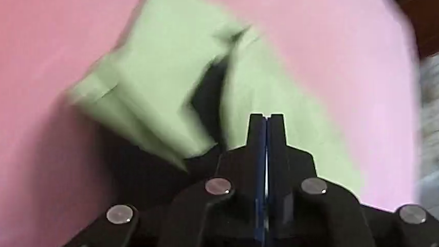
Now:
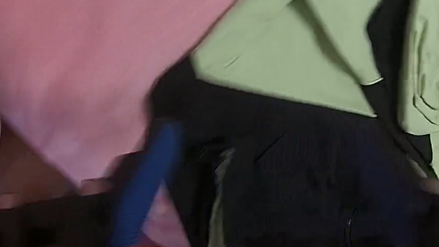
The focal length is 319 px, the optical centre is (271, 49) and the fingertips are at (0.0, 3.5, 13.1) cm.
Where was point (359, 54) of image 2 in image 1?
[175, 133]
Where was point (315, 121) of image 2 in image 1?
[148, 195]
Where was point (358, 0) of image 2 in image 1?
[169, 89]
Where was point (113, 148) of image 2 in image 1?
out of view
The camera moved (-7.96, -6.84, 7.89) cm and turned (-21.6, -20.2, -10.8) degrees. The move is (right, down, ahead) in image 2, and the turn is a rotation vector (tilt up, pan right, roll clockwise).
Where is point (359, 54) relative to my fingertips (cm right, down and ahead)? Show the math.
In image 1: (175, 133)
Lens distortion: too large to triangulate
Depth by eye ≈ 36.1 cm
Right of the camera ≈ 10.2 cm
Down from the camera ≈ 0.7 cm
From the fingertips = (right, down, depth) - fingertips = (10.2, 0.7, 36.1) - (0.0, 3.5, 13.1) = (10.2, -2.8, 23.0) cm
Between the fingers? no
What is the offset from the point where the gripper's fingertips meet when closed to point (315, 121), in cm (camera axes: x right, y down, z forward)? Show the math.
In image 1: (148, 195)
Lens distortion: too large to triangulate
Depth by eye ≈ 34.0 cm
Right of the camera ≈ 4.8 cm
Down from the camera ≈ 7.9 cm
From the fingertips = (right, down, depth) - fingertips = (4.8, 7.9, 34.0) - (0.0, 3.5, 13.1) = (4.8, 4.4, 20.9) cm
Between the fingers? no
